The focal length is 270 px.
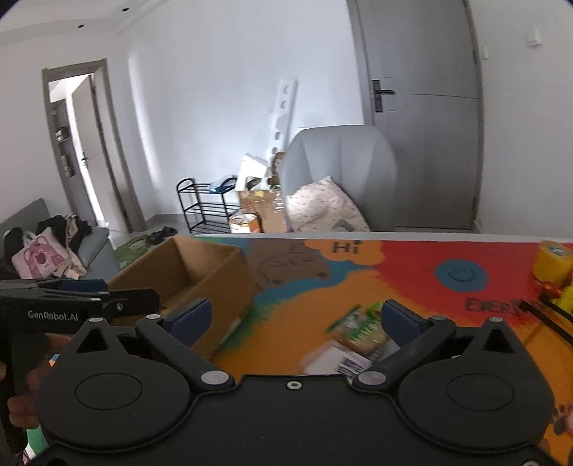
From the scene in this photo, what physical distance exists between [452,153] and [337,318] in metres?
1.790

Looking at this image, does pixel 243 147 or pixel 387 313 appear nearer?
pixel 387 313

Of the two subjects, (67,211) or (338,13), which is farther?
(67,211)

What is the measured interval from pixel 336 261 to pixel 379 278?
0.299 feet

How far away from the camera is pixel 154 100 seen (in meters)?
2.145

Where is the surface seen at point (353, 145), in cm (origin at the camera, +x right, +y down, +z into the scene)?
(23.5, -36.7, 101.3)

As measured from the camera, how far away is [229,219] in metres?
2.043

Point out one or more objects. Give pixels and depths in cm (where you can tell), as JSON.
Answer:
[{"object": "black rack", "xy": [205, 205], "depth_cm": 252.2}, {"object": "grey armchair", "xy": [343, 172], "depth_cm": 106.0}, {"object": "yellow tape roll", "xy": [554, 265]}, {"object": "white packet", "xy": [338, 360], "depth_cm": 25.8}]

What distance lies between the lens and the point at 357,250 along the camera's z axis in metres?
0.496

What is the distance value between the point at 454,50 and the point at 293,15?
1.171 m

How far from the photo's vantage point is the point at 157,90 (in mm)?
2079

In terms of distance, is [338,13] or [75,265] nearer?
[75,265]

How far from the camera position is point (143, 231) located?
2.699 meters

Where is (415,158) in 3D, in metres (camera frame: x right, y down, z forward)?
(0.867, -0.558, 1.724)

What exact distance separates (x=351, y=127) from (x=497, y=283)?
88.1cm

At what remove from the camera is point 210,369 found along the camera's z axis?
60mm

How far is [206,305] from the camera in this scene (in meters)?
0.121

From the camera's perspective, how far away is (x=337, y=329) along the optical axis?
309 millimetres
